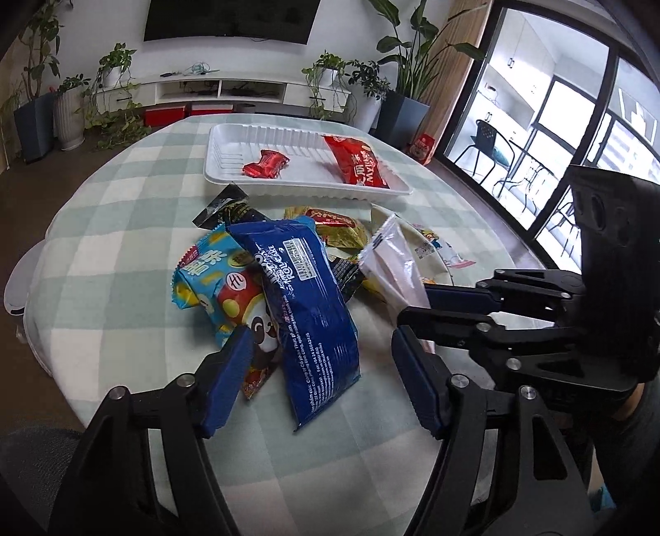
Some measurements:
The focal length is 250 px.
Quick one: depth of the point at (146,259)?
A: 0.186 m B: 0.297 m C: 0.756 m D: 0.474 m
A
Relative to the camera, is the point at (195,193) farther off than the point at (428,107)?
A: No B: Yes
A
Guess how far the point at (469,82) is from the lens.
A: 1.941 m B: 3.842 m
A
